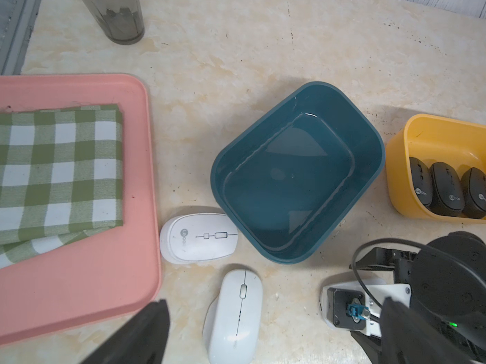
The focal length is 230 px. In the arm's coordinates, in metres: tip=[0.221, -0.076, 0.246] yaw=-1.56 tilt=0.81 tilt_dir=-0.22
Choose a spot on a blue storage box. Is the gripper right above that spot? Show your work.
Blue storage box: pixel (295, 172)
Going straight down, the gripper lands at: (224, 269)
Gap right in the picture ~ 0.103 m
Gap up in the picture ~ 0.134 m
Picture right, in the arm's axes = (cos(yaw), sin(yaw)) = (cos(-1.56), sin(-1.56)) = (0.011, -1.000)
Picture up, in the arm's axes = (-sin(yaw), cos(yaw)) = (1.000, 0.011)
Move = gap right * picture right + gap up * picture up = 0.103 * (0.011, -1.000) + 0.134 * (1.000, 0.011) = (0.135, -0.102) m
New position = tip + move = (0.221, -0.076) + (0.135, -0.102) = (0.356, -0.178) m
Length of the move = sqrt(0.135**2 + (-0.102)**2) = 0.169 m
Lined up (within 0.02 m)? 0.169 >= 0.02, so no
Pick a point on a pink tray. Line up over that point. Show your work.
Pink tray: pixel (46, 298)
Going straight down, the gripper lands at: (224, 269)
Gap right in the picture ~ -0.199 m
Gap up in the picture ~ -0.026 m
Picture right, in the arm's axes = (cos(yaw), sin(yaw)) = (cos(-1.56), sin(-1.56)) = (0.011, -1.000)
Picture up, in the arm's axes = (-sin(yaw), cos(yaw)) = (1.000, 0.011)
Move = gap right * picture right + gap up * picture up = -0.199 * (0.011, -1.000) + (-0.026) * (1.000, 0.011) = (-0.028, 0.199) m
New position = tip + move = (0.221, -0.076) + (-0.028, 0.199) = (0.193, 0.123) m
Length of the move = sqrt((-0.028)**2 + 0.199**2) = 0.201 m
Lined up already (within 0.02 m)? 0.201 >= 0.02, so no
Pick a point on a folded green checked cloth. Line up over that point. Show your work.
Folded green checked cloth: pixel (32, 176)
Going straight down, the gripper lands at: (224, 269)
Gap right in the picture ~ -0.231 m
Gap up in the picture ~ 0.101 m
Picture right, in the arm's axes = (cos(yaw), sin(yaw)) = (cos(-1.56), sin(-1.56)) = (0.011, -1.000)
Picture up, in the arm's axes = (-sin(yaw), cos(yaw)) = (1.000, 0.011)
Move = gap right * picture right + gap up * picture up = -0.231 * (0.011, -1.000) + 0.101 * (1.000, 0.011) = (0.098, 0.232) m
New position = tip + move = (0.221, -0.076) + (0.098, 0.232) = (0.319, 0.156) m
Length of the move = sqrt(0.098**2 + 0.232**2) = 0.252 m
Lined up already (within 0.02 m)? 0.252 >= 0.02, so no
